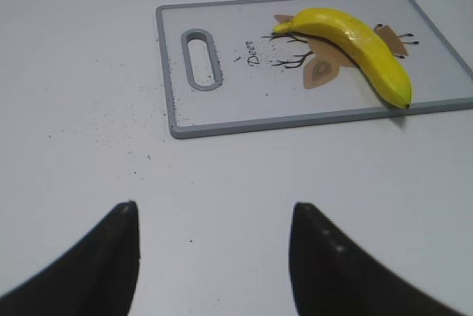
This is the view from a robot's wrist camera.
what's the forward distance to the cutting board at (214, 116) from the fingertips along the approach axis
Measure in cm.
31.7 cm.

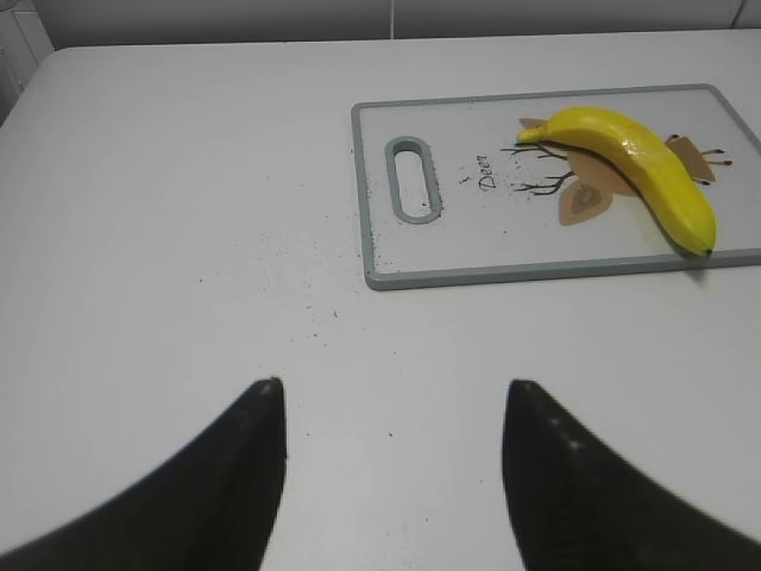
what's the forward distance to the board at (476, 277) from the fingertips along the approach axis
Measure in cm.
30.4 cm.

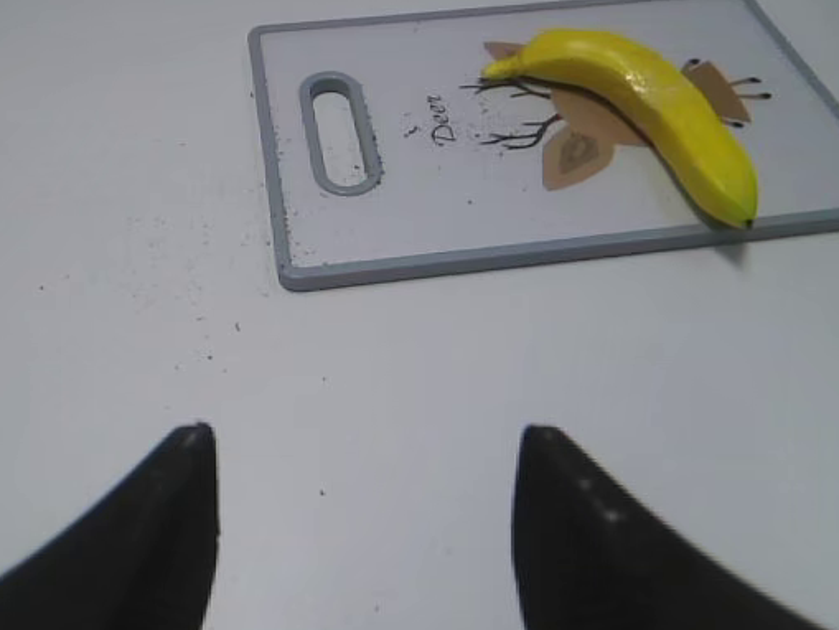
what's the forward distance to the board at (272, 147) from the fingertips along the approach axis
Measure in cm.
38.0 cm.

